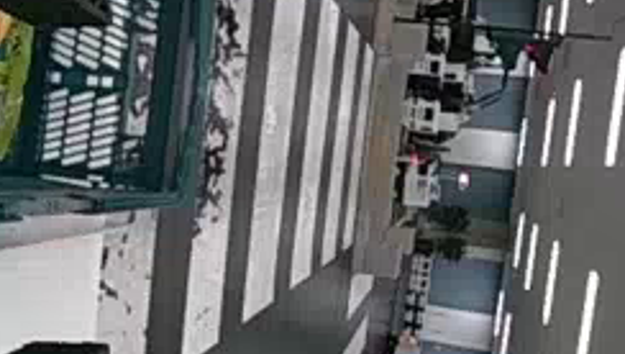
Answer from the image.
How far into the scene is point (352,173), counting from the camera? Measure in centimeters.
Point (352,173) sits 596.7 centimeters from the camera.

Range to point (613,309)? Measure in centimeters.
The estimated depth of point (613,309) from the camera is 511.4 centimeters.

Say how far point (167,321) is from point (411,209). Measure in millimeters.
The straight-line distance between point (167,321) and point (411,209) is 7791 millimeters.

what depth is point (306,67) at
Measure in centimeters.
The depth of point (306,67) is 385.7 centimeters.

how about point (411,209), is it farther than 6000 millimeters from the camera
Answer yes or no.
yes

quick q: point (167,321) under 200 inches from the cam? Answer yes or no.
yes

